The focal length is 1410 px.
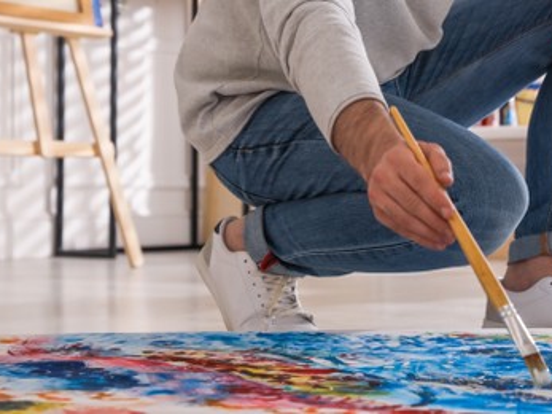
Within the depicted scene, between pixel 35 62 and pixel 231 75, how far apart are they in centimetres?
217

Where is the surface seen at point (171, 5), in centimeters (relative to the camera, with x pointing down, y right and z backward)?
(-70, -37, -492)

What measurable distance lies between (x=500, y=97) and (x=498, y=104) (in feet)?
0.07

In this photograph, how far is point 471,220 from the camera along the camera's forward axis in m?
1.55

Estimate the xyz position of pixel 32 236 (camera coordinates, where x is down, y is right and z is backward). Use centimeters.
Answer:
(9, -76, -439)

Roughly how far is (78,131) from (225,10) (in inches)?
113

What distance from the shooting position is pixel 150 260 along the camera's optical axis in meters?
4.22

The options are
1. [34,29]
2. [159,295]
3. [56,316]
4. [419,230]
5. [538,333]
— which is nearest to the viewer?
[419,230]

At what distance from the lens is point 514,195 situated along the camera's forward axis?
1565 millimetres

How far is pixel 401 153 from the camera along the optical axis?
1087 mm

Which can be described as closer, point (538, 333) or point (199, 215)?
point (538, 333)

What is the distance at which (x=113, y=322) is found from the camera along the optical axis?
2.22 m

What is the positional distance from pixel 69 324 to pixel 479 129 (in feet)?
8.95

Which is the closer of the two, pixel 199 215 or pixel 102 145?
pixel 102 145

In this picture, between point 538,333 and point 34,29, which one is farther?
point 34,29

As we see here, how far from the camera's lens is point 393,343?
145 centimetres

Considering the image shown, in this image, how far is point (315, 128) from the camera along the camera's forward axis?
1631mm

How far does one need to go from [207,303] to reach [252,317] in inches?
35.1

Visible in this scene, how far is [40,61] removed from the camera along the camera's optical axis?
14.4 feet

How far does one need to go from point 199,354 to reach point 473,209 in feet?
1.22

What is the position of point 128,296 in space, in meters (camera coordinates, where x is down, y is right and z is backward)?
(0.18, -0.29, -2.78)

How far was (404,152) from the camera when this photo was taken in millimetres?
1088

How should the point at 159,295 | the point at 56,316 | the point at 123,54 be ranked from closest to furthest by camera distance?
the point at 56,316, the point at 159,295, the point at 123,54
